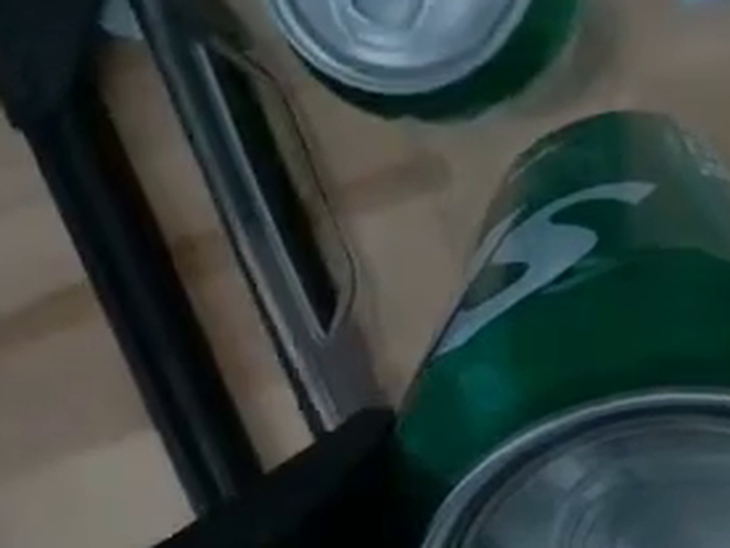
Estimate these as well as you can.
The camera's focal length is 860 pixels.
At which pixel can you see a green can, and how far away, in inches? -> (673, 358), 2.8 in
Now determine: the spot at (178, 435) or the spot at (707, 17), which is farther from the camera? -> The spot at (178, 435).
